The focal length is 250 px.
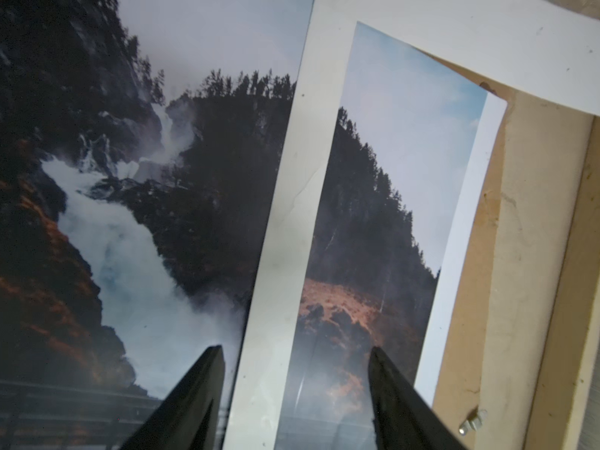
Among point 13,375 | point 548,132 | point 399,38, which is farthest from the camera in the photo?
point 548,132

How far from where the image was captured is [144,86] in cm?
10.8

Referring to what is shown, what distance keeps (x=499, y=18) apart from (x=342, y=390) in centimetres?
24.4

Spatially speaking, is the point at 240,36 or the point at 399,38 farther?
the point at 399,38

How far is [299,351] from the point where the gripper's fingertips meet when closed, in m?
0.045

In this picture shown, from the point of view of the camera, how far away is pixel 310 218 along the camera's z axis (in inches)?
5.28

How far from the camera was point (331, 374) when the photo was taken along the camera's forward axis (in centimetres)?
14.4

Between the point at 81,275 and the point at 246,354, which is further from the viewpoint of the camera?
the point at 246,354

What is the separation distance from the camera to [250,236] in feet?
0.411

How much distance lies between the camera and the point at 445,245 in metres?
0.163

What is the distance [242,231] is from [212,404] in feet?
0.216

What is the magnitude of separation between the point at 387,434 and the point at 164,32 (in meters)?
0.169

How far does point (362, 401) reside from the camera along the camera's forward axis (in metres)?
0.150

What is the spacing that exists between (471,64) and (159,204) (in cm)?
20.0

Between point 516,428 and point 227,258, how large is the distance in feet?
0.796

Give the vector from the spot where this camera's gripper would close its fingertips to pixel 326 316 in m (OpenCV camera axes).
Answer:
(0.017, -0.001, 0.045)

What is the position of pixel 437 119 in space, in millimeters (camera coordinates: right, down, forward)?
(84, -61, 155)

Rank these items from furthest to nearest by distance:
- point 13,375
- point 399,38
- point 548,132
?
1. point 548,132
2. point 399,38
3. point 13,375

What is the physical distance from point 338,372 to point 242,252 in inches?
3.37

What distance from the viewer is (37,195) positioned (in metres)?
0.099

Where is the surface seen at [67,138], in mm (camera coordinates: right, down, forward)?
(-96, -33, 100)

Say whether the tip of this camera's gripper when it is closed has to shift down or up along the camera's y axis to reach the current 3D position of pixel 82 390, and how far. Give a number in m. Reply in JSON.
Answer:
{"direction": "down", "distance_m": 0.019}

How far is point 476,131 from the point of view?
0.164 meters

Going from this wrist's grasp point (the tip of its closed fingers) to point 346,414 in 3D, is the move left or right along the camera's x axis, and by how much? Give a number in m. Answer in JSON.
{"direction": "right", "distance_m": 0.029}

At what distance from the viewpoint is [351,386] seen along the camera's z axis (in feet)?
0.486

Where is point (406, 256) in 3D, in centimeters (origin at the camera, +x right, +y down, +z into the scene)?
(6.4, 1.8, 15.4)

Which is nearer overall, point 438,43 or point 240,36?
point 240,36
